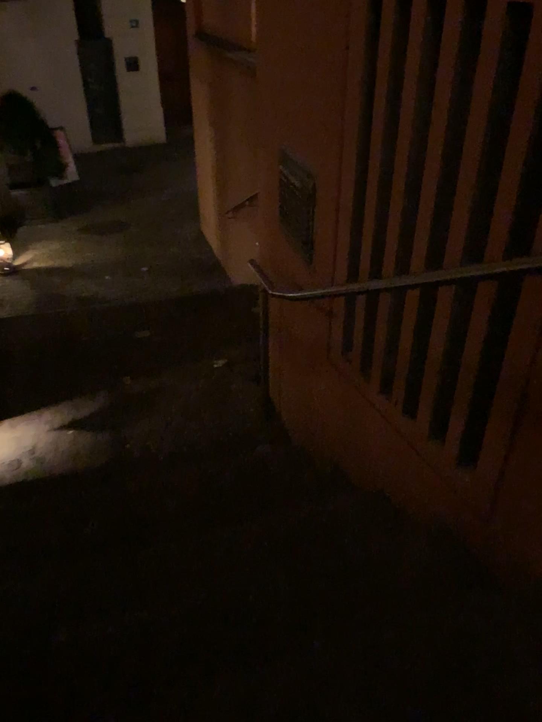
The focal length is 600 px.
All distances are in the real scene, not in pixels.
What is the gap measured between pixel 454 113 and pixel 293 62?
100 centimetres

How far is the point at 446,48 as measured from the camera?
1420 millimetres

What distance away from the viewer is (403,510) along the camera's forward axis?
1.97 metres

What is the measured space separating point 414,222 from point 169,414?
6.89ft

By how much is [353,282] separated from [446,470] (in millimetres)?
669

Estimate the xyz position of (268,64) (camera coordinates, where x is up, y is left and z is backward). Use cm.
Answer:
(122, 1, -253)

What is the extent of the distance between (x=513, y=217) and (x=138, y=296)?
3797 millimetres

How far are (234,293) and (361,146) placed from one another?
314cm

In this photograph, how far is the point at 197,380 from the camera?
3672 mm

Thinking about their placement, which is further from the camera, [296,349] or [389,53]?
[296,349]

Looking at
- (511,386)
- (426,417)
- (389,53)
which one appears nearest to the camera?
(511,386)

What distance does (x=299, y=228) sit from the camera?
7.89 ft

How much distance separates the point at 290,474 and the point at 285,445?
0.45 m

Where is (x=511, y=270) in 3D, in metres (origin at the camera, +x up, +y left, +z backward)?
(0.18, -0.53, -1.32)

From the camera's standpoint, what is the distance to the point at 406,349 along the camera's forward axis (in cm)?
183

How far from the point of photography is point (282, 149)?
2.51 metres

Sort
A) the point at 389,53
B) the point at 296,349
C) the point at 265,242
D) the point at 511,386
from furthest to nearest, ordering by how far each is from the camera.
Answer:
the point at 265,242 > the point at 296,349 > the point at 389,53 > the point at 511,386

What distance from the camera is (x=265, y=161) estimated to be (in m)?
2.66

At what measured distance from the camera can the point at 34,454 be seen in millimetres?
3088

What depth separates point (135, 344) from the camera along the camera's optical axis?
409 cm

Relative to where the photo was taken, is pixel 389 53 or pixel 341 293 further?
pixel 341 293

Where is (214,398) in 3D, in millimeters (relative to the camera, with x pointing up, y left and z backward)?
(-263, 327, -3527)
